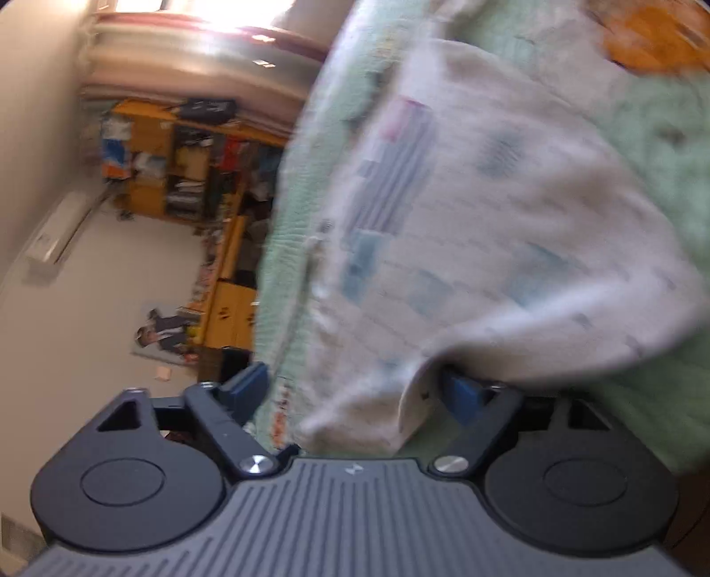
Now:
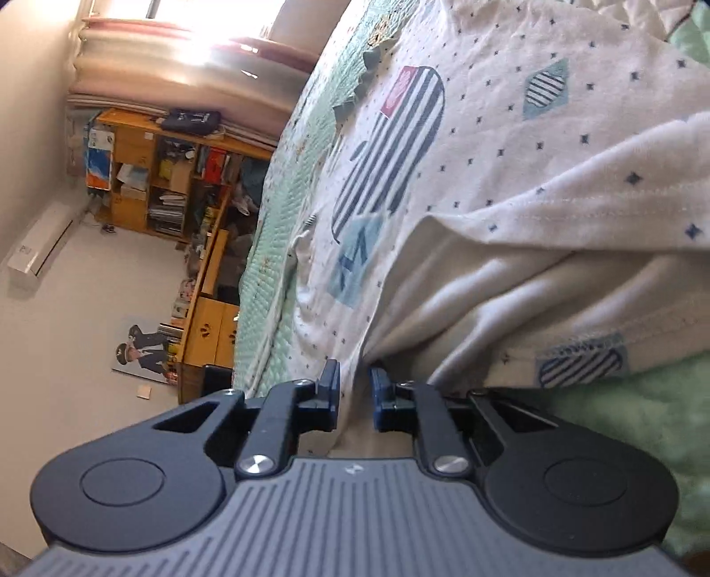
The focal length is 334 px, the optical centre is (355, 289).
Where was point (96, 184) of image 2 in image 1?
[112, 173]
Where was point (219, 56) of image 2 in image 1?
[233, 46]
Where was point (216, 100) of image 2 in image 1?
[230, 89]
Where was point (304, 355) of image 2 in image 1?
[321, 343]
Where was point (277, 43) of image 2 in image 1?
[289, 32]
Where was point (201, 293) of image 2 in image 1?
[220, 278]
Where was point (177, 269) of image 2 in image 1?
[195, 254]
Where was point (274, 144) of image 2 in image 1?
[289, 132]
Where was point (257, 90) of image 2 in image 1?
[271, 79]
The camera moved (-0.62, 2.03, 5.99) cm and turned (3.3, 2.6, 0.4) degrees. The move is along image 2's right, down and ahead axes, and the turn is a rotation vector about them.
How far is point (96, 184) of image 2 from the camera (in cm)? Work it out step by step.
Same point in image 1: (112, 173)
Lens distortion: too large to triangulate
Depth: about 199.1 cm
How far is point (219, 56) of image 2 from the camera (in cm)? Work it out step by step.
Same point in image 1: (233, 46)
Lens distortion: too large to triangulate
Depth: about 178.0 cm
